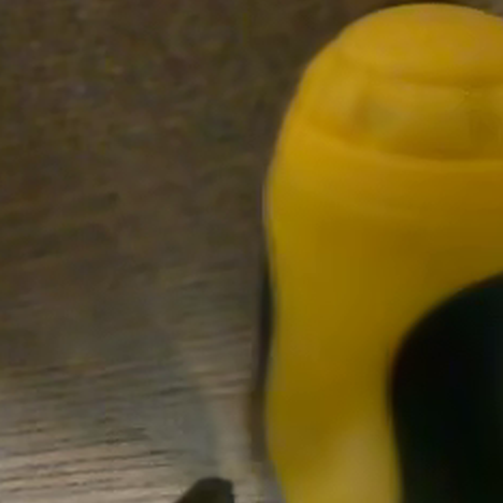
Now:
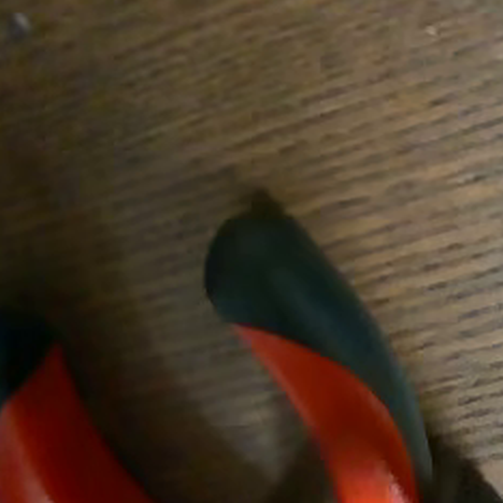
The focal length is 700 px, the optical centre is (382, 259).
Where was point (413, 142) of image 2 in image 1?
out of view
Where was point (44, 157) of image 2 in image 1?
out of view
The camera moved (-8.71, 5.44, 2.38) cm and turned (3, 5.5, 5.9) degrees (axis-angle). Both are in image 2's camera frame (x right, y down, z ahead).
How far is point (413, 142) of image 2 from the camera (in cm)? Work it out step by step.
Same point in image 1: out of view, so can't triangulate
Estimated depth ≈ 7.6 cm
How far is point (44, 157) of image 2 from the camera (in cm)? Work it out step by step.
Same point in image 1: out of view, so can't triangulate
Estimated depth ≈ 7.7 cm
